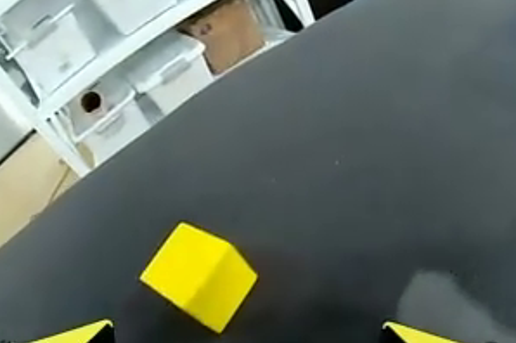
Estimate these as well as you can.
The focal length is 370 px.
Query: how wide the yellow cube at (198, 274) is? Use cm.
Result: 4.0 centimeters
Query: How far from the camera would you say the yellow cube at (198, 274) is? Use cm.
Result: 13.4 centimeters
